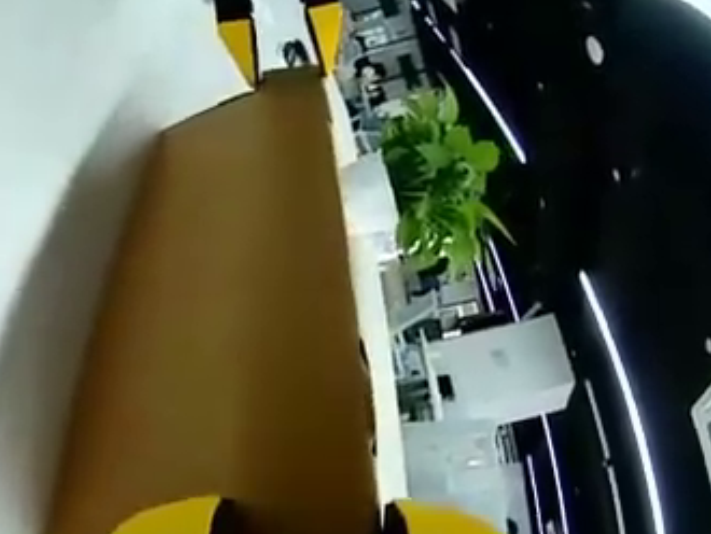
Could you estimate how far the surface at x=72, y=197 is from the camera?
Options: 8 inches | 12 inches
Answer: 8 inches
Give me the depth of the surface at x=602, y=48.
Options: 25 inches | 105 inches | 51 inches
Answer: 105 inches
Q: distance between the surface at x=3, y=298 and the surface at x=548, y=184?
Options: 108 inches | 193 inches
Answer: 193 inches
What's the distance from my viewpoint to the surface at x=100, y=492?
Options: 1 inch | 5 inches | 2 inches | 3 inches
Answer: 5 inches
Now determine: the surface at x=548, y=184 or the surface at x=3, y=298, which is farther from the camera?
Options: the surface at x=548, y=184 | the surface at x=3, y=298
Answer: the surface at x=548, y=184
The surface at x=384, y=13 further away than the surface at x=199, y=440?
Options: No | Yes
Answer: Yes
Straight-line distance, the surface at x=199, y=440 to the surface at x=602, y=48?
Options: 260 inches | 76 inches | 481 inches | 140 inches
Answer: 140 inches
